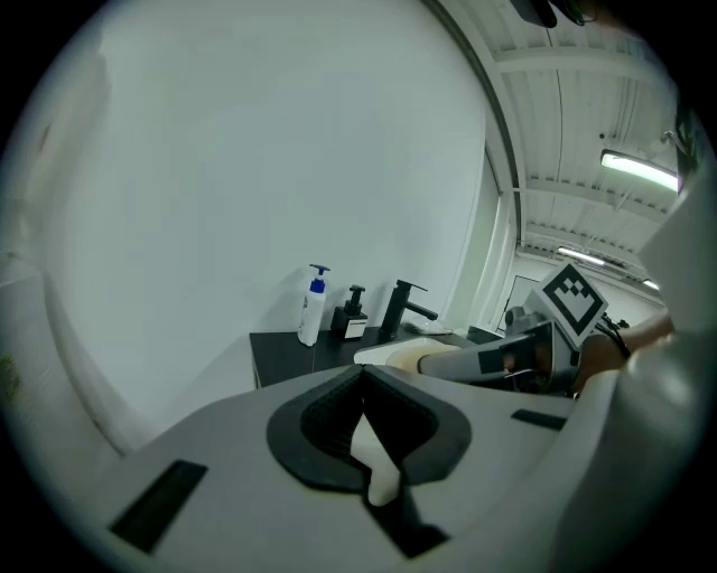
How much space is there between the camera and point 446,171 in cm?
62.0

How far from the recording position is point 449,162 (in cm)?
62.1

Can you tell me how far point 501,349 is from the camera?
0.112 metres

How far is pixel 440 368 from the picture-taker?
0.135 metres

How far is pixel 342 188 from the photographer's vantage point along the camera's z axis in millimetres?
373

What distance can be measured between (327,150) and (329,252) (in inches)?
9.52

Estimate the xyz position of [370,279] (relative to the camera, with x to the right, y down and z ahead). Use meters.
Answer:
(0.031, -0.018, 0.511)

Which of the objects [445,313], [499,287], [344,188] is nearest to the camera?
[344,188]

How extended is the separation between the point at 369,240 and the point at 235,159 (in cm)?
36.5

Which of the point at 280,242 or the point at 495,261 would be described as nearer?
the point at 280,242

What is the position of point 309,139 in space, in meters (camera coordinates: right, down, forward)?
(-0.109, -0.316, 0.290)

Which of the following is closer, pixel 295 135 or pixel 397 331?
pixel 295 135

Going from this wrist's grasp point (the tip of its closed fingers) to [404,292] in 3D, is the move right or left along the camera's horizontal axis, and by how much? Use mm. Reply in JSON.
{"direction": "right", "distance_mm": 131}

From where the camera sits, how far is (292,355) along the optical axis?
0.991 ft

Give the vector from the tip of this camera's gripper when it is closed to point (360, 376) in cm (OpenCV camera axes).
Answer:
(-0.8, 0.5, -1.0)

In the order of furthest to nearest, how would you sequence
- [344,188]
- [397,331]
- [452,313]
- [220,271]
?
[452,313] → [397,331] → [344,188] → [220,271]

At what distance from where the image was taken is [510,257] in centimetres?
313.7

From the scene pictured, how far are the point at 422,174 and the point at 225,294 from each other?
0.698 meters

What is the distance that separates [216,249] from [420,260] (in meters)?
0.647

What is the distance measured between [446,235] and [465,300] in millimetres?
1476

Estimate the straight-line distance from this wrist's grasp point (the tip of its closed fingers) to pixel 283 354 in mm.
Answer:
253

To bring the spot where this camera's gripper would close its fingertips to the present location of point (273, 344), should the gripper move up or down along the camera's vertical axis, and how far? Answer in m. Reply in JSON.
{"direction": "down", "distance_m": 0.068}

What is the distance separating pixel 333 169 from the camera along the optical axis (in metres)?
0.345

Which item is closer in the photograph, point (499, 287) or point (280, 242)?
point (280, 242)

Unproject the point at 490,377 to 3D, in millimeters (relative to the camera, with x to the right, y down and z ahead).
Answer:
(111, 80, 113)

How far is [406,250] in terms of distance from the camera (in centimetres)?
57.8

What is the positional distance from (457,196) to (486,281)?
6.645ft
